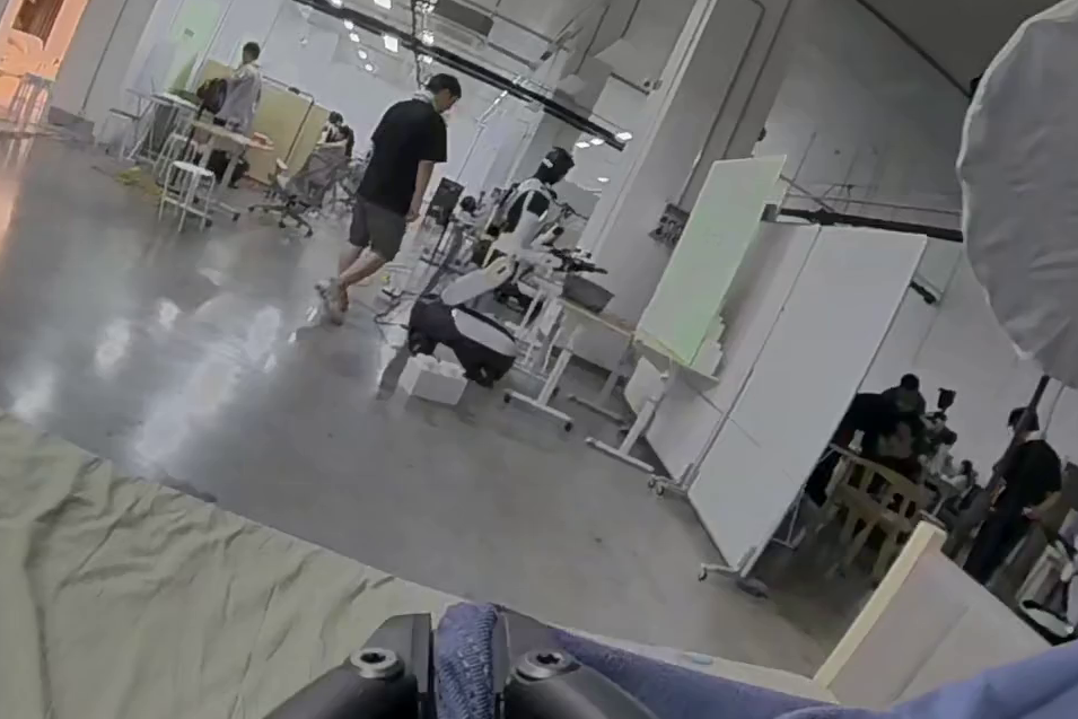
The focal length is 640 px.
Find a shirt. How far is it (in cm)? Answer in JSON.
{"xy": [408, 138], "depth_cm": 366.6}
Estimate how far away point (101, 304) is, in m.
2.613
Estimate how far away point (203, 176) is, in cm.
468.5
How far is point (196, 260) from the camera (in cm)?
391.0
